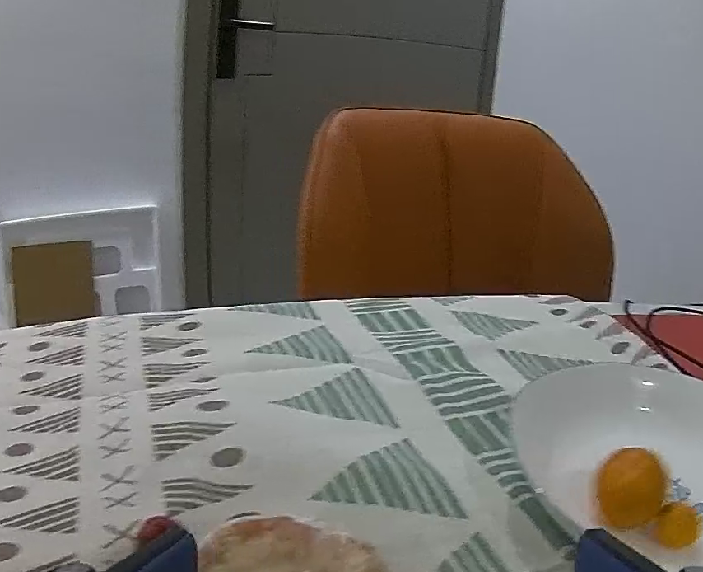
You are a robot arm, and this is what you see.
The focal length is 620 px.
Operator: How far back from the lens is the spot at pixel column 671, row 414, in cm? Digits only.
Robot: 35.6
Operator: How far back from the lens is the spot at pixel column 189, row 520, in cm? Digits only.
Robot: 27.3
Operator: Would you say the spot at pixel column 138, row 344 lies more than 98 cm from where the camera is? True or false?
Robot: false
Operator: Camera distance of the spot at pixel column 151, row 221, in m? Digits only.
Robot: 1.622
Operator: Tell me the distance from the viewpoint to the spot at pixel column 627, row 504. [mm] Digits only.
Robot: 255
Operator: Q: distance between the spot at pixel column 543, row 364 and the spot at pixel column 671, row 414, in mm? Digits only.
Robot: 116
